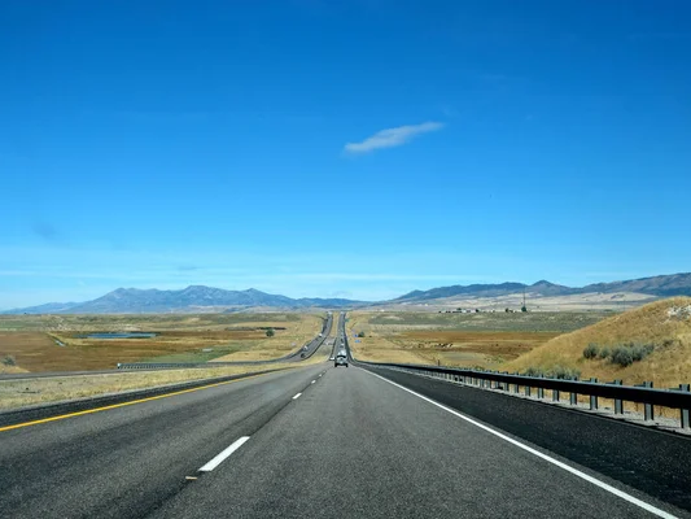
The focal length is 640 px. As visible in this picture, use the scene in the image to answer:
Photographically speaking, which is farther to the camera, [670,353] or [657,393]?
[670,353]

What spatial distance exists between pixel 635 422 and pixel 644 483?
677 centimetres

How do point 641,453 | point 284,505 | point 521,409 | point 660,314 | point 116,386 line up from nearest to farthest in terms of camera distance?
point 284,505 < point 641,453 < point 521,409 < point 116,386 < point 660,314

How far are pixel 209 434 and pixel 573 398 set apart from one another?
11.6m

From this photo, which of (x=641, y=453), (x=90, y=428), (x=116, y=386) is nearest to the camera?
(x=641, y=453)

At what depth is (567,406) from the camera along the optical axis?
1772 cm

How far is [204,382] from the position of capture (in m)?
27.6

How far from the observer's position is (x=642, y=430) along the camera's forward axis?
12.2 metres

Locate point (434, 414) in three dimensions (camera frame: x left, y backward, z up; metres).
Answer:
(-2.08, -14.96, -3.62)

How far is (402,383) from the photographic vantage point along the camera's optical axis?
30084 mm

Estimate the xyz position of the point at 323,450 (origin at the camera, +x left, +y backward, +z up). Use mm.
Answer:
(329, -9527, -2849)

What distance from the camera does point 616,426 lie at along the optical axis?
1290 cm

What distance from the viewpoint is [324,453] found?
9285mm

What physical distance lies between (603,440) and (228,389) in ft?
49.3

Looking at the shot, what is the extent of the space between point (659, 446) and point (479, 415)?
5.36m

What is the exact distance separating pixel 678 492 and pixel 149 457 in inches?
253

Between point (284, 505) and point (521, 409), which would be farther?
point (521, 409)

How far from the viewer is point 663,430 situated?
12.2 m

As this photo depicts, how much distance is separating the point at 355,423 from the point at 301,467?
5.14 meters

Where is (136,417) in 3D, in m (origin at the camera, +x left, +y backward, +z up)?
(4.41, -13.45, -3.33)

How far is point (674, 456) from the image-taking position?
916cm

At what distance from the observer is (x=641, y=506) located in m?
6.23

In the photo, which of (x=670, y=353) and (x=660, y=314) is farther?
(x=660, y=314)
